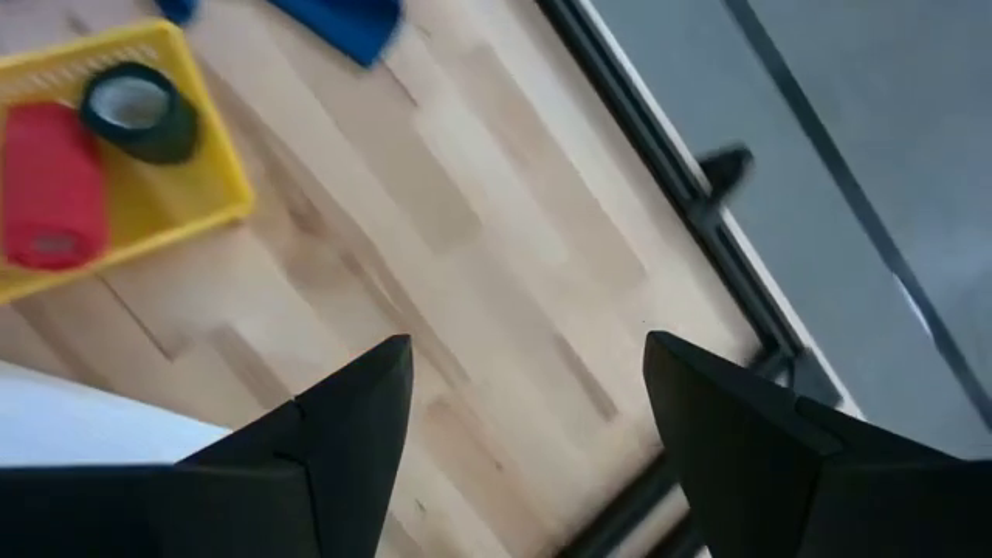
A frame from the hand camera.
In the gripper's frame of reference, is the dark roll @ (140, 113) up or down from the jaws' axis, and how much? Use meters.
0.043 meters up
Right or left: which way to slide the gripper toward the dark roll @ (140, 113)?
Left
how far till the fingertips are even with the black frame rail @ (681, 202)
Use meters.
0.329 meters
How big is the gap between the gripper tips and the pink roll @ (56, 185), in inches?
10.7 inches
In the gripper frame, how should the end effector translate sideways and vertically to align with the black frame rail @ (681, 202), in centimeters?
15.0 centimeters right, 3.5 centimeters down
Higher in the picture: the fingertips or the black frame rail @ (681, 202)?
The black frame rail @ (681, 202)
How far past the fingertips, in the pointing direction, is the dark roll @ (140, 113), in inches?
7.6 inches
